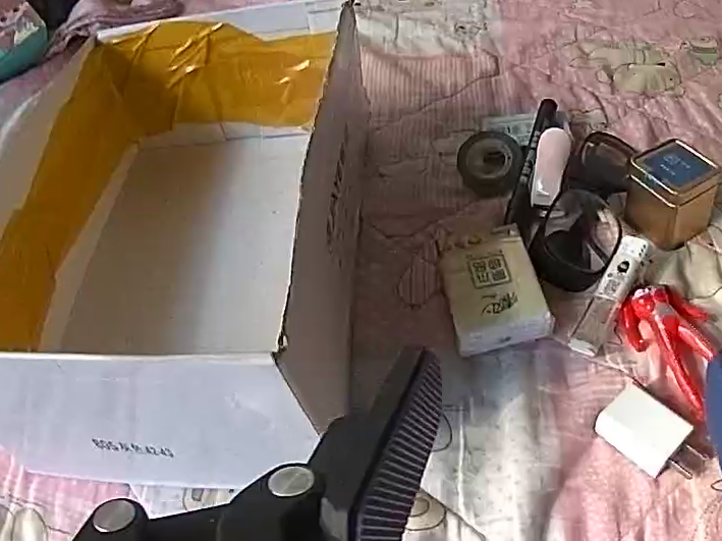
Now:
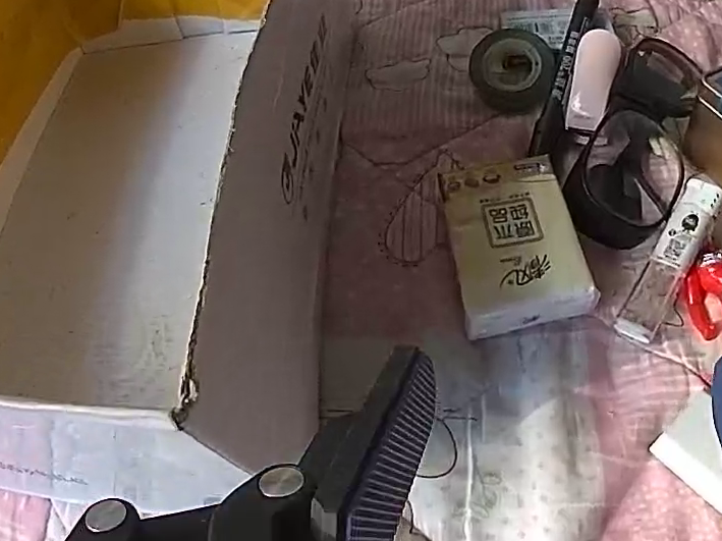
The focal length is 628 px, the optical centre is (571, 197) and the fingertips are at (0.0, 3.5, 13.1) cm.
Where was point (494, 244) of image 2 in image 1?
[477, 286]
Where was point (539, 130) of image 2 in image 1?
[511, 207]
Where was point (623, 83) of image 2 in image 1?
[575, 169]
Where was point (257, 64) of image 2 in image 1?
[311, 158]
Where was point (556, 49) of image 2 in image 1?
[523, 145]
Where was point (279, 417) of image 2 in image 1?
[326, 394]
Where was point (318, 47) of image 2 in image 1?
[344, 148]
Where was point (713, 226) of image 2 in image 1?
[644, 270]
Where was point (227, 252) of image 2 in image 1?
[302, 271]
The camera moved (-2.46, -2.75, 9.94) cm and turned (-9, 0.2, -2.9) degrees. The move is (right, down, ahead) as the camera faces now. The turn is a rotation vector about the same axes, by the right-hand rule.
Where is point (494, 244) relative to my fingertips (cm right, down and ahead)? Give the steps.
Same point in image 1: (477, 286)
Lens distortion: small
Without the rotation = (477, 286) rotated by (9, -0.2, 2.9) degrees = (474, 182)
Shift in y = 182 − 244 = -62 px
Pixels from centre = 182 − 197 = -15 px
Depth = (focal length × move down − pixels from centre × move ahead) / shift = (628 × (-2.75) − (-15) × 9.94) / (-62) = (-1727 − (-149.1)) / (-62) = -1577.9 / (-62) = 25.5 cm
Right of the camera = (x − centre x) × depth / focal length = (494 − 571) × 25.5 / 628 = -3.1 cm
Down from the camera = (y − centre y) × depth / focal length = (244 − 197) × 25.5 / 628 = 1.9 cm
Offset = (right, down, depth) − fingertips = (-3.1, 1.9, 25.5) − (0.0, 3.5, 13.1) = (-3.1, -1.6, 12.4) cm
Is that point where the fingertips would close? no
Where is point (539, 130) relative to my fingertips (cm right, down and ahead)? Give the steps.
Same point in image 1: (511, 207)
Lens distortion: small
Without the rotation = (511, 207) rotated by (9, -0.2, 2.9) degrees = (510, 105)
Shift in x = 510 − 539 = -29 px
Pixels from centre = 510 − 571 = -61 px
Depth = (focal length × move right − pixels from centre × move ahead) / shift = (628 × (-2.46) − (-61) × 9.94) / (-29) = (-1544.88 − (-606.34)) / (-29) = -938.54 / (-29) = 32.4 cm
Right of the camera = (x − centre x) × depth / focal length = (539 − 571) × 32.4 / 628 = -1.7 cm
Down from the camera = (y − centre y) × depth / focal length = (130 − 197) × 32.4 / 628 = -3.5 cm
Offset = (right, down, depth) − fingertips = (-1.7, -3.5, 32.4) − (0.0, 3.5, 13.1) = (-1.7, -7.0, 19.3) cm
Is that point where the fingertips would close? no
